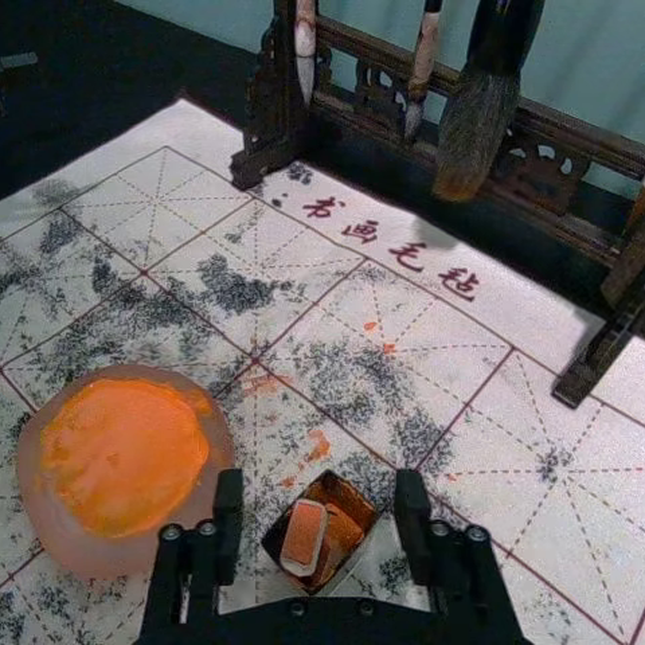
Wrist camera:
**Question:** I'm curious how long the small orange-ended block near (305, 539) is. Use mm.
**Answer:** 23 millimetres

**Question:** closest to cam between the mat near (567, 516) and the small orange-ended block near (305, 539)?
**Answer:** The small orange-ended block

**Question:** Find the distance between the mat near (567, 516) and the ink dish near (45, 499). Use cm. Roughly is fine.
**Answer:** 23 centimetres

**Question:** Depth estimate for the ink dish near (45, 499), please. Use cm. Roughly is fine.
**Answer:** 23 centimetres

